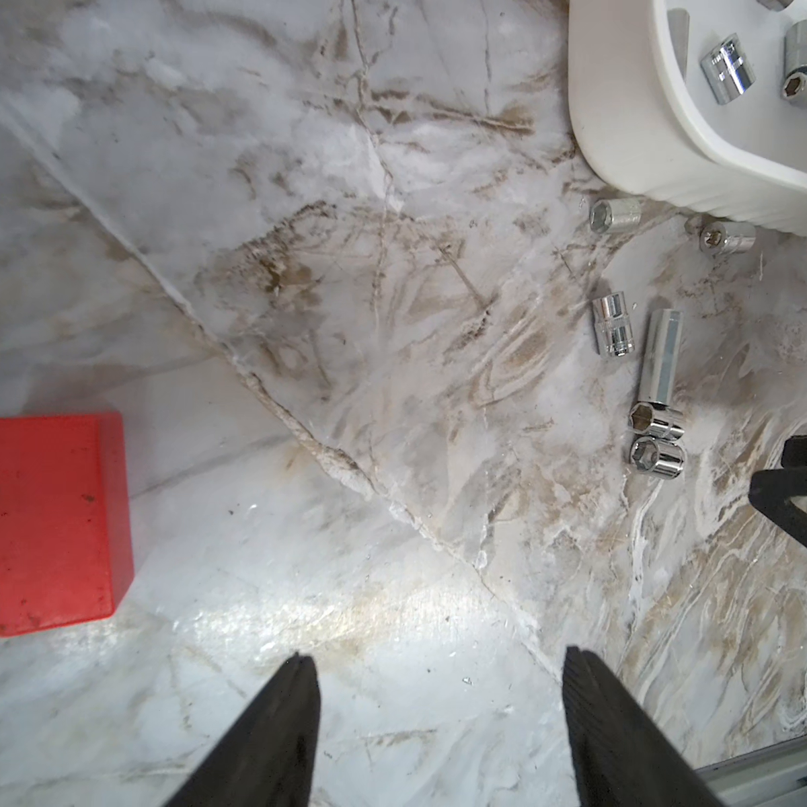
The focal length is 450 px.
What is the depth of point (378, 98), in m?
0.184
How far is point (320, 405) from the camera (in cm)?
18.3
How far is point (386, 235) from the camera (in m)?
0.189
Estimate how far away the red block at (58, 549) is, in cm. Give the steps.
Real span ≈ 5.6 cm
Endpoints: (46, 416), (66, 626)
Span in pixels = √((66 − 46)² + (626 − 416)²) = 211 px
Depth = focal length × real span ÷ span in pixels = 450 × 5.6 ÷ 211 = 11.9 cm
